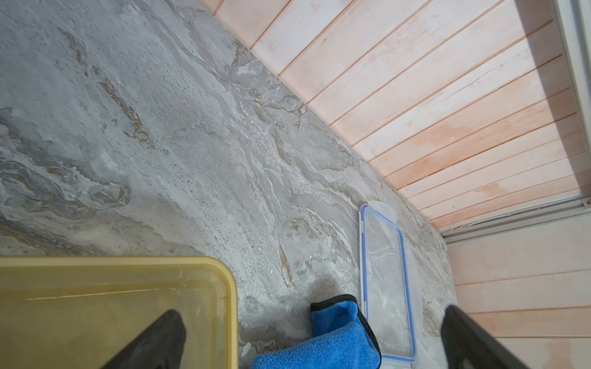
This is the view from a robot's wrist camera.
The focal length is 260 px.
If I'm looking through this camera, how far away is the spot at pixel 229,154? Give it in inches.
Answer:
12.7 inches
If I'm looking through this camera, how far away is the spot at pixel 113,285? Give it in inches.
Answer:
8.3 inches
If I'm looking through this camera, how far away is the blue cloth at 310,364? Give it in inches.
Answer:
9.8 inches
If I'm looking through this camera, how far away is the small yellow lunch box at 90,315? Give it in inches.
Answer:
7.8 inches
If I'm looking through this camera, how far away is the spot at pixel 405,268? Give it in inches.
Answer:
20.7 inches
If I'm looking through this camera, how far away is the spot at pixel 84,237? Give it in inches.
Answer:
8.3 inches
